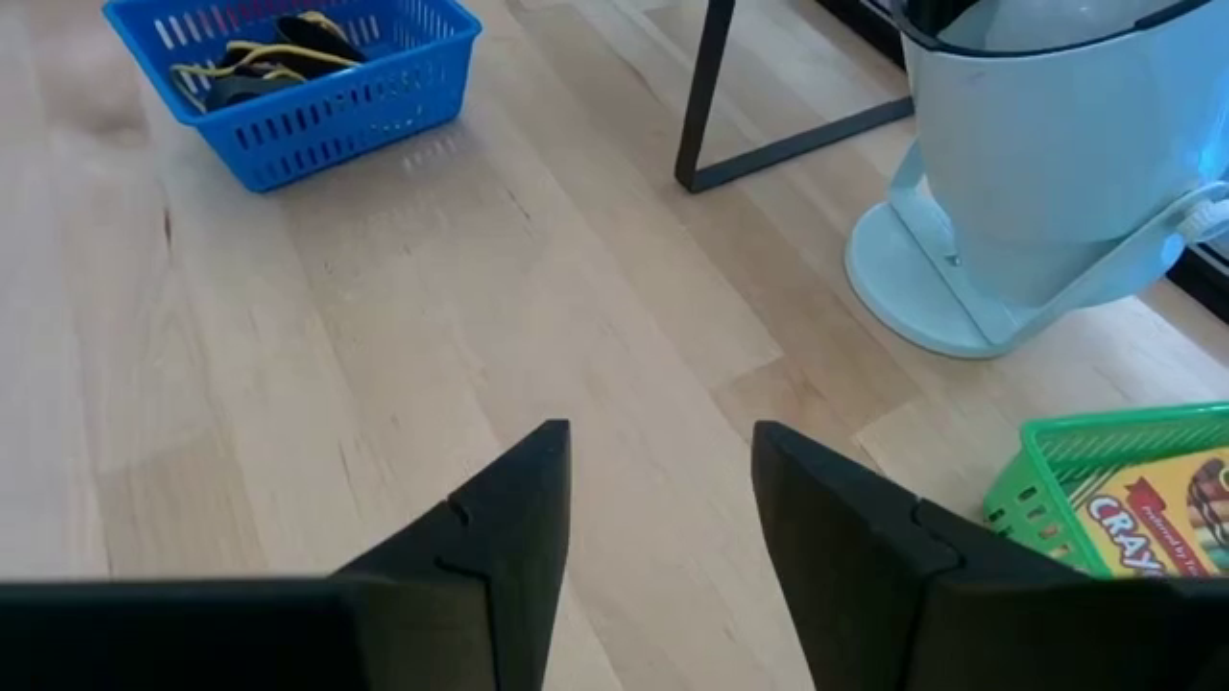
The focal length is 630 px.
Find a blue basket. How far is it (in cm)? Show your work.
Pixel: (283, 135)
Endpoints: (162, 95), (461, 95)
Apparent span = 461 − 162 = 299 px
True span ≈ 14.2 cm
Depth = focal length × true span / apparent span = 630 × 14.2 / 299 = 29.9 cm
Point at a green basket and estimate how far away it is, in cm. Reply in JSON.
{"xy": [1082, 444], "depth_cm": 23.6}
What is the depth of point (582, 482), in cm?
25.4
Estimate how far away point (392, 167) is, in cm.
34.5
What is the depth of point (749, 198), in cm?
36.0
